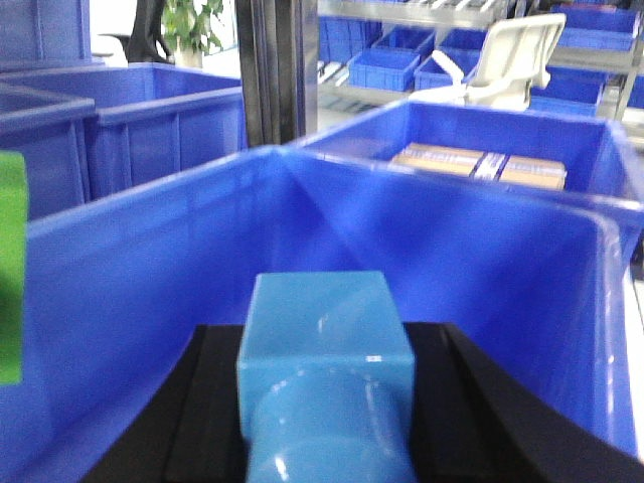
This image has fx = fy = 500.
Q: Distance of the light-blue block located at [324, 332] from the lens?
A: 0.094 metres
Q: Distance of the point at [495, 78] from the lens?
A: 1.898 metres
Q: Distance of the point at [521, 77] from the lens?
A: 1.926 metres
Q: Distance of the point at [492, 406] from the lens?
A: 0.079 metres
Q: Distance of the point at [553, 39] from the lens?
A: 1.874 metres
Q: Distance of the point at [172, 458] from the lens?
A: 0.071 metres
